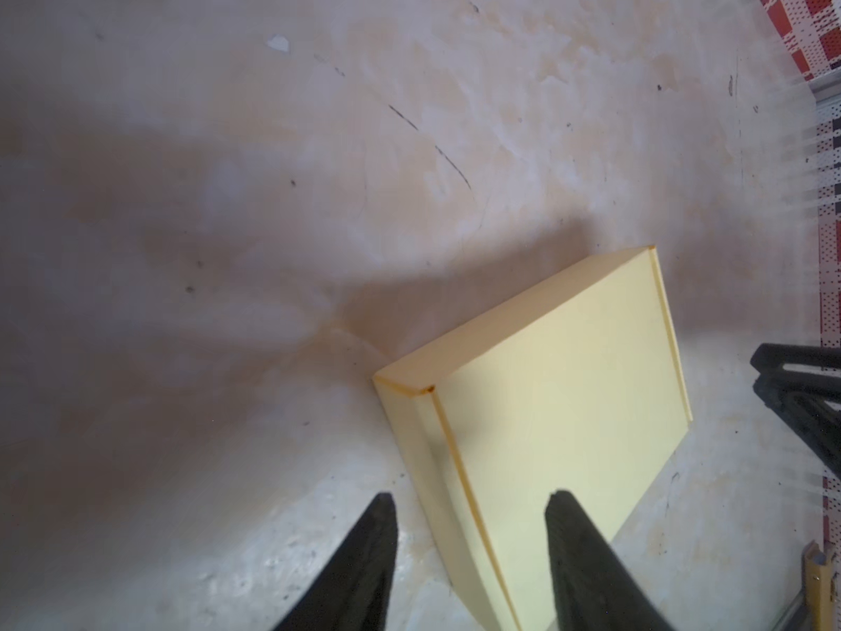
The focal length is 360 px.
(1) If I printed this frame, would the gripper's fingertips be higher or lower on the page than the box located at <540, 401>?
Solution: lower
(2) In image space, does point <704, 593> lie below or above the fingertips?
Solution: below
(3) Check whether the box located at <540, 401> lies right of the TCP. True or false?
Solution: true
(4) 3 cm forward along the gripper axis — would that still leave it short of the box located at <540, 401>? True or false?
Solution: true
